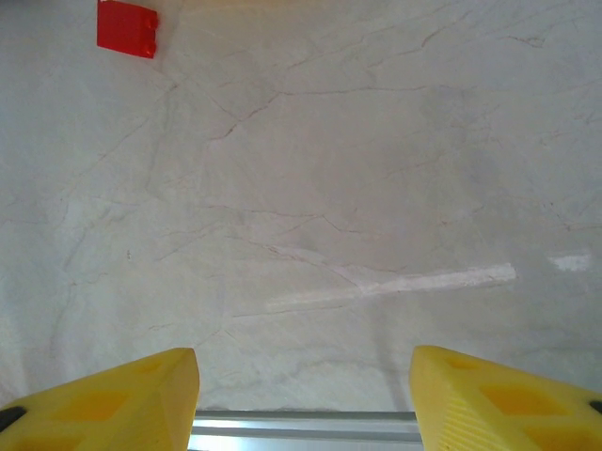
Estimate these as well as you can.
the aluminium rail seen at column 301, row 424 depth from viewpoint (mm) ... 316
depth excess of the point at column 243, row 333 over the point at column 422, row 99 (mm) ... 99
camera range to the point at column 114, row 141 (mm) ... 303
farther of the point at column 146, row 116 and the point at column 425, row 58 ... point at column 146, row 116
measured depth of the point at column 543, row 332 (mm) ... 224
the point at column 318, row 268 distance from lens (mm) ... 268
